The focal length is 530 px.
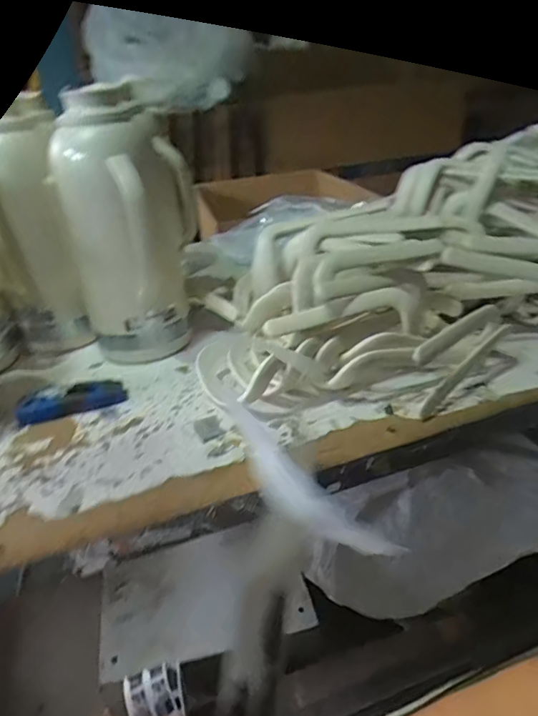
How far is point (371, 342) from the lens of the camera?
63.8 centimetres

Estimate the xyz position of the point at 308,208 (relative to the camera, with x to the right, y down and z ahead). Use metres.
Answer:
(0.099, -0.375, 1.328)

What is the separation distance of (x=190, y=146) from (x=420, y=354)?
1983 millimetres

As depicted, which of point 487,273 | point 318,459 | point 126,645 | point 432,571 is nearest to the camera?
point 318,459

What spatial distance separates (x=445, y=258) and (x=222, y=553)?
68.1 centimetres

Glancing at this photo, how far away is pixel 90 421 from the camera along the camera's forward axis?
0.686 m

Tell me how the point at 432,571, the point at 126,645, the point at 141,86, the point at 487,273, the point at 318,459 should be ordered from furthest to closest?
1. the point at 141,86
2. the point at 126,645
3. the point at 432,571
4. the point at 487,273
5. the point at 318,459

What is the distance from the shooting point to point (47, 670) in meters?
1.069

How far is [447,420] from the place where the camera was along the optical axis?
24.44 inches

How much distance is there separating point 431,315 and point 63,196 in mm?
539

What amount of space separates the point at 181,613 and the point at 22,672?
1.183 ft

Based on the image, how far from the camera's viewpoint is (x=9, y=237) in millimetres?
779

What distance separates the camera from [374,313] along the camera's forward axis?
656mm

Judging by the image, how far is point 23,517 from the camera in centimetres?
53.5

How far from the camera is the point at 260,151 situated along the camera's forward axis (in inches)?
86.90

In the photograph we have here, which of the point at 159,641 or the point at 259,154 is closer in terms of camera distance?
the point at 159,641

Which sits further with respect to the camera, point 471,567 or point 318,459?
point 471,567

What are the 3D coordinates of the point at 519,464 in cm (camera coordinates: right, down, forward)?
(40.0, 17.0, 84.9)

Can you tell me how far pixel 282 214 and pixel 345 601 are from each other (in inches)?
36.93

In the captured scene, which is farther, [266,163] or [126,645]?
[266,163]

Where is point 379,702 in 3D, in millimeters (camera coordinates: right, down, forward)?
(174, 543, 838)

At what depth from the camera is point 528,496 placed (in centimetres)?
86.0

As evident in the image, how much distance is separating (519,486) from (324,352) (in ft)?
1.479
